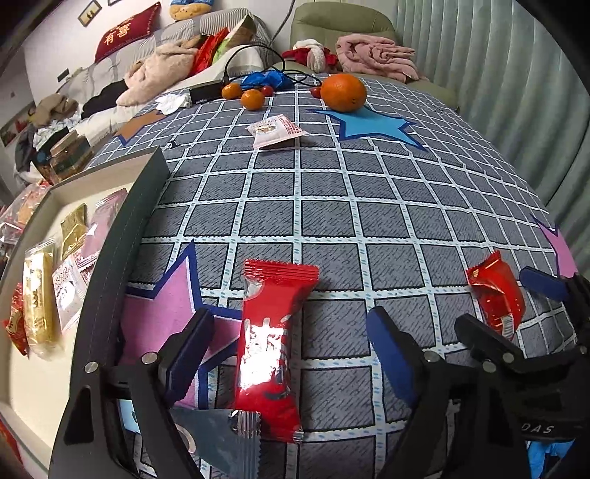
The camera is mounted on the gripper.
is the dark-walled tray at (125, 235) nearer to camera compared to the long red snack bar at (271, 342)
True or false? false
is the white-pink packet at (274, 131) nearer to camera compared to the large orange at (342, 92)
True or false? true
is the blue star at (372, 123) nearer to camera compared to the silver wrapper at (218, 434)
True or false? false
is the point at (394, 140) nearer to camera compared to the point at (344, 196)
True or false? false
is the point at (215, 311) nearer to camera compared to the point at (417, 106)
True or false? true
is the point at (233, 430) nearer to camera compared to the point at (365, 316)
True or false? true
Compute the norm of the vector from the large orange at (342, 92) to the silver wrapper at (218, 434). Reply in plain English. About 36 cm, straight-line.
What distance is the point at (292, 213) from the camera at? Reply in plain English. That's 16 cm.
